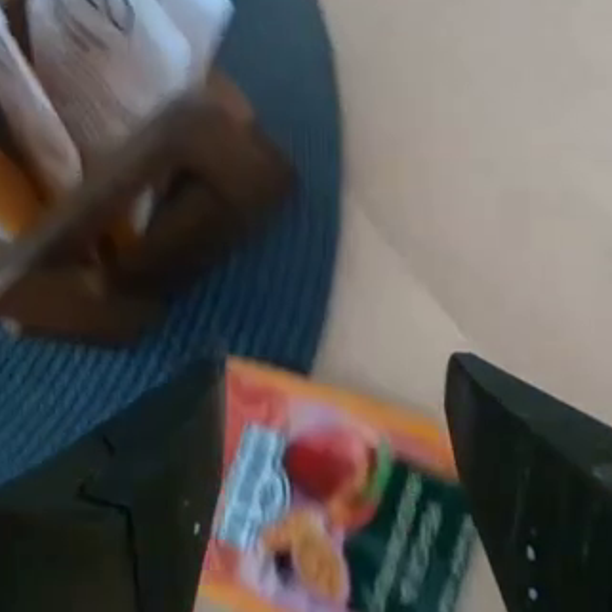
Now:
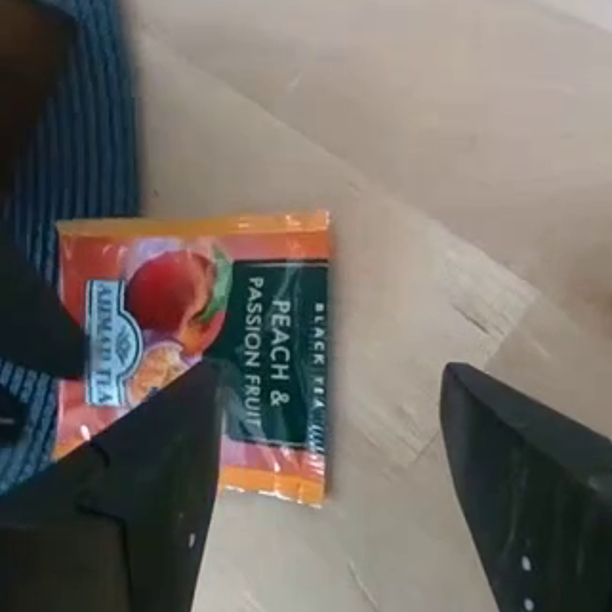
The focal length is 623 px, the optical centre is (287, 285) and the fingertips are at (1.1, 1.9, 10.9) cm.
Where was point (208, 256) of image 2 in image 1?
[375, 440]
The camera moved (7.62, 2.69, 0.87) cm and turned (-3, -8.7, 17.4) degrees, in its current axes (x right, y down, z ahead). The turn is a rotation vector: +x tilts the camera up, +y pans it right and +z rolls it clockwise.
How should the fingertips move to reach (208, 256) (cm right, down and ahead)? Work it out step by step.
Same point in image 1: (375, 440)
Lens distortion: small
Corrected for the turn = (375, 440) rotated by (3, 8.7, -17.4) degrees = (511, 363)
Disparity in x = 511 - 208 = 303 px
Pixels from centre = 511 - 287 = 224 px
Depth = (focal length * move right - pixels from centre * move ahead) / disparity = (623 * 7.62 - 224 * 0.87) / 303 = (4747.26 - 194.88) / 303 = 4552.38 / 303 = 15.0 cm
Right of the camera = (x - centre x) * depth / focal length = (208 - 287) * 15.0 / 623 = -1.9 cm
Down from the camera = (y - centre y) * depth / focal length = (256 - 285) * 15.0 / 623 = -0.7 cm
From the fingertips = (right, down, depth) - fingertips = (-1.9, -0.7, 15.0) - (1.1, 1.9, 10.9) = (-3.0, -2.6, 4.1) cm
Between the fingers? no
